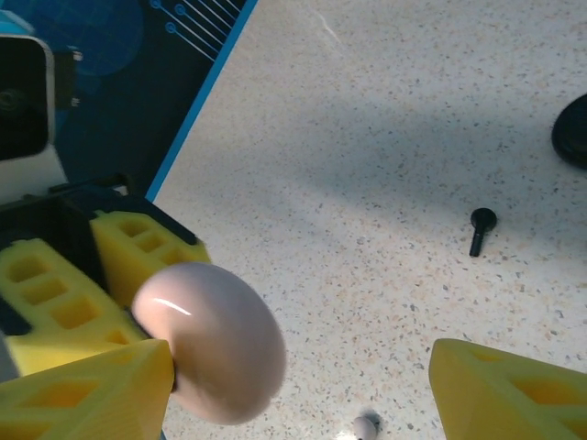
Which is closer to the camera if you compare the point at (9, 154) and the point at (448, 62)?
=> point at (9, 154)
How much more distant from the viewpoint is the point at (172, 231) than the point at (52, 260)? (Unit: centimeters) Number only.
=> 2.8
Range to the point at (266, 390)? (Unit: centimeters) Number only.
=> 9.3
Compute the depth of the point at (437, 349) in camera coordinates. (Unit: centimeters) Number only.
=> 8.9
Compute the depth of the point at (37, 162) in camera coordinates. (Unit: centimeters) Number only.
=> 14.2
